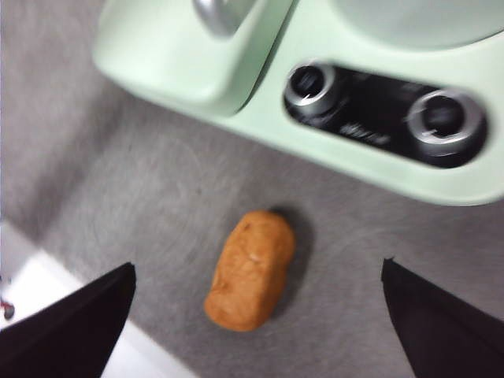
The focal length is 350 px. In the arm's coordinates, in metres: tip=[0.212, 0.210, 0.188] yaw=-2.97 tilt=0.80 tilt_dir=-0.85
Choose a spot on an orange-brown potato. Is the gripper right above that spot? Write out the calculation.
Orange-brown potato: at (256, 256)
Where the gripper would land: (365, 285)
Offset right in the picture: about -0.065 m
Offset up in the picture: about 0.019 m
Picture right, in the arm's axes = (cos(yaw), sin(yaw)) = (cos(-2.97), sin(-2.97)) = (-0.985, -0.171)
Picture up, in the arm's axes = (-sin(yaw), cos(yaw)) = (0.171, -0.985)
Move = offset right * picture right + offset up * picture up = -0.065 * (-0.985, -0.171) + 0.019 * (0.171, -0.985) = (0.067, -0.008) m
New position = tip + move = (0.212, 0.210) + (0.067, -0.008) = (0.279, 0.202) m
Length of the move = sqrt(0.067^2 + (-0.008)^2) = 0.067 m
Lined up (within 0.02 m)? 0.067 >= 0.02, so no
